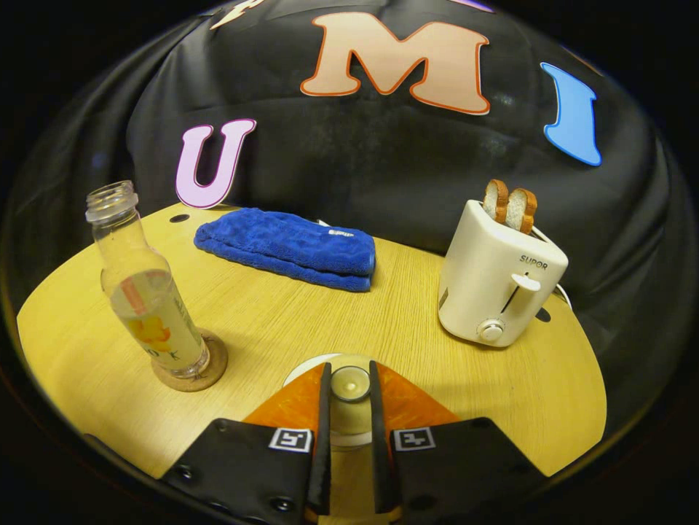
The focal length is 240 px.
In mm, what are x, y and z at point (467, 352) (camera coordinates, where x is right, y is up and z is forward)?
(154, -132, 255)

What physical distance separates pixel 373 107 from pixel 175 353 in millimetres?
536

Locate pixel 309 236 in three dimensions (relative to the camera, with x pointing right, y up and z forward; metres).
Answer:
(-0.075, 0.054, 0.425)

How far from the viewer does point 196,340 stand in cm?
16.8

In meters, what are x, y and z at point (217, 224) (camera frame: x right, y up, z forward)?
(-0.256, 0.086, 0.396)

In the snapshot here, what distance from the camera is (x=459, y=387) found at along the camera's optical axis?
20.5cm

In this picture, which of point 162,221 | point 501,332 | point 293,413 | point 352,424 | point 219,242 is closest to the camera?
point 293,413

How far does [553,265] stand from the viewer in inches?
7.15

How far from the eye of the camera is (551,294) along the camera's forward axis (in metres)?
0.399

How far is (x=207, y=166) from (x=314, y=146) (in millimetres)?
306

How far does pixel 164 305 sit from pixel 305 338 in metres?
0.165

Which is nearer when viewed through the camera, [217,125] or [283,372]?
[283,372]

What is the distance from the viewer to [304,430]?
0.065m

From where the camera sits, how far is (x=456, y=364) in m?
0.237

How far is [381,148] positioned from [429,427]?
0.499 m

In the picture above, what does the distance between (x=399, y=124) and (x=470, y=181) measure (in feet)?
0.632

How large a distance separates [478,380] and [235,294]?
342 mm

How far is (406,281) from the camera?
0.393 meters

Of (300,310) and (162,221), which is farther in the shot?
(162,221)

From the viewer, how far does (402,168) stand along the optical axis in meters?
0.441

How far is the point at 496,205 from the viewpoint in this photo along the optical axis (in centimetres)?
26.4

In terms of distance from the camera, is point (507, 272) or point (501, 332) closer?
point (507, 272)

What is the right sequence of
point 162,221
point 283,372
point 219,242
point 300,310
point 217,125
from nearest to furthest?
point 283,372, point 300,310, point 219,242, point 217,125, point 162,221
